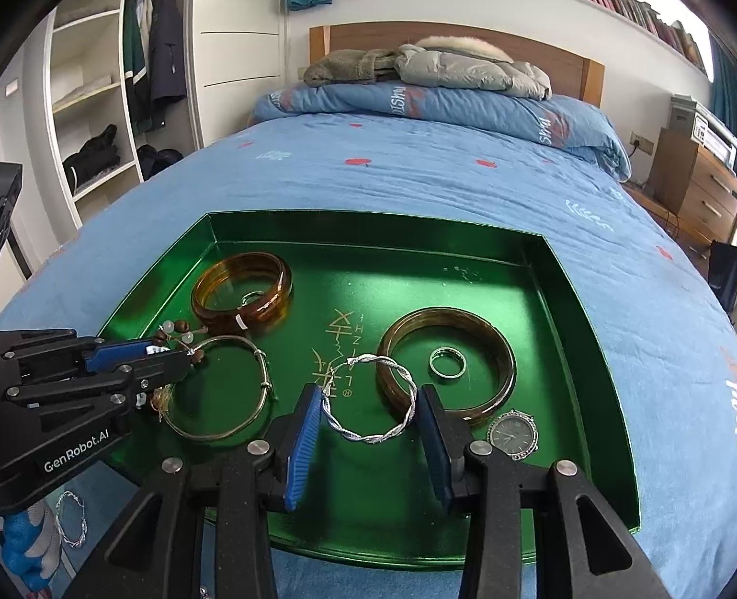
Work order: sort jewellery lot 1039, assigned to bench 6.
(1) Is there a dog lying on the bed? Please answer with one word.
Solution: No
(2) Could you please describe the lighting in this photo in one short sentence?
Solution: The room is brightly and fairly evenly lit.
(3) If you stretched a string from the green tray located at 561,299 straight to the spot at 429,350, how long would it be?
Solution: 10.1cm
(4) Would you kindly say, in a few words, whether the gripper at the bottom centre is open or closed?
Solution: Partly open, holding a twisted ring
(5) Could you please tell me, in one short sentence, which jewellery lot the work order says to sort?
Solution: The work order says to sort jewellery lot 1039.
